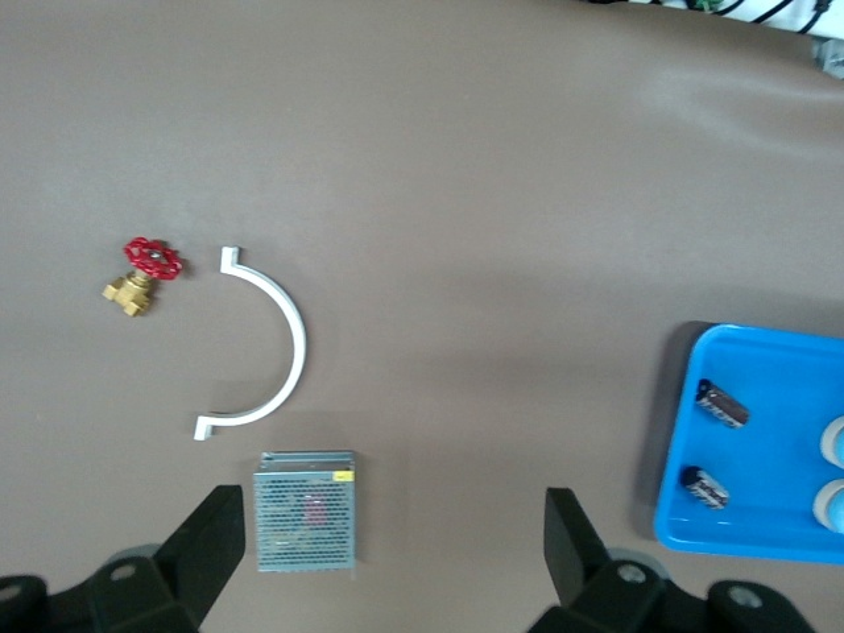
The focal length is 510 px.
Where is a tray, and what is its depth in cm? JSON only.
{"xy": [758, 449], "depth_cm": 59.8}
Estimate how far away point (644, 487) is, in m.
0.595
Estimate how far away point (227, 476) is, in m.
0.546
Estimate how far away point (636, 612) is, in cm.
9.2
